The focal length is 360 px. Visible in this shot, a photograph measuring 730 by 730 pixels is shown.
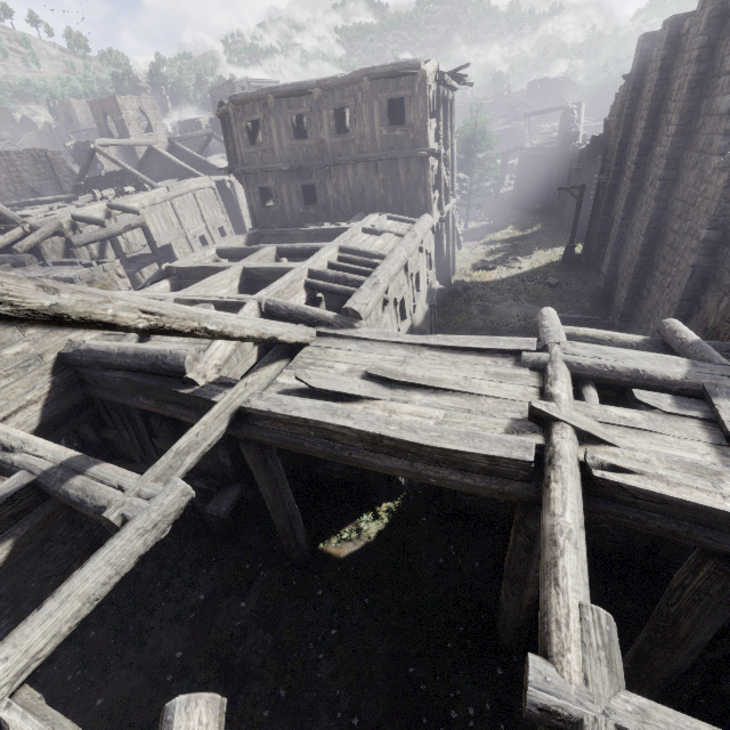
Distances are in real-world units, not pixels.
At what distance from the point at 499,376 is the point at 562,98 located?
68.1 m

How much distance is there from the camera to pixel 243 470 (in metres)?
7.77

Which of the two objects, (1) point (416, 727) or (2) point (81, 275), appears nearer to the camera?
(1) point (416, 727)

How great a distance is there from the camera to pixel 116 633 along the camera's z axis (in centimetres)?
820

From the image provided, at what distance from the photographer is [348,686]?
7.02 meters

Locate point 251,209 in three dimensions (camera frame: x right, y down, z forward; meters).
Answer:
(-5.85, -8.03, 18.83)

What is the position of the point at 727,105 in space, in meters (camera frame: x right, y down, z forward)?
(9.91, -7.10, 9.98)

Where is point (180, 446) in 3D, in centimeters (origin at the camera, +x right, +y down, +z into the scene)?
(-262, 116, 520)

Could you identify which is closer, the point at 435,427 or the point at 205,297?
the point at 435,427

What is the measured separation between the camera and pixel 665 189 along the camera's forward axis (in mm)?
13227

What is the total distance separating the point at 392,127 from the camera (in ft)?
48.9

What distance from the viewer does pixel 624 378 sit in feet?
17.9

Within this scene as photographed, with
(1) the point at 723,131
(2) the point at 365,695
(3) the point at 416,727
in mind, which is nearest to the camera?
(3) the point at 416,727

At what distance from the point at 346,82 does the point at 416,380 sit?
48.1 ft

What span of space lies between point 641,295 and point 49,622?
19.0 m

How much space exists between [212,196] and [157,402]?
2798 centimetres

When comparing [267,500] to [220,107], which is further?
[220,107]

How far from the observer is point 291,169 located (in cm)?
1712

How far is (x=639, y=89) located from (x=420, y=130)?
1320 centimetres

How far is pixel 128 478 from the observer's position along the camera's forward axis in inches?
190

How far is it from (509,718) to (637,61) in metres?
26.9

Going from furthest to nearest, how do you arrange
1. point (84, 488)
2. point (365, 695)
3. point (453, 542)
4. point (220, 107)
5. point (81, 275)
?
point (220, 107) > point (81, 275) > point (453, 542) > point (365, 695) > point (84, 488)

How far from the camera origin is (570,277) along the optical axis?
2280cm
